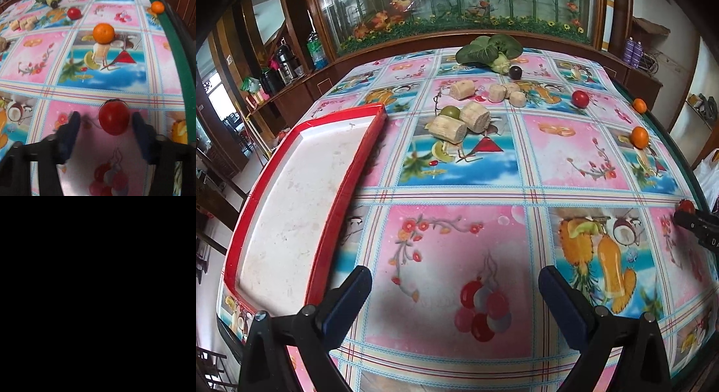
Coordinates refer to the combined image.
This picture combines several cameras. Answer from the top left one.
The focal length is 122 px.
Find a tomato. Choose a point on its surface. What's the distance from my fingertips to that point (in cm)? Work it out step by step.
Where the fingertips would meet: pixel (106, 115), depth ≈ 12.9 cm
Tomato: pixel (114, 118), depth ≈ 10.6 cm
Ahead = object depth - fingertip depth = 10.6 - 12.9 = -2.3 cm
Right of the fingertips ≈ 0.7 cm
Down from the fingertips ≈ -0.4 cm
Straight-line distance = √(ahead² + right² + down²) = √((-2.3)² + 0.7² + (-0.4)²) = 2.4 cm
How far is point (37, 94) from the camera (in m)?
0.15
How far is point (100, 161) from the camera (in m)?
0.11
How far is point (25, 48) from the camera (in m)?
0.21
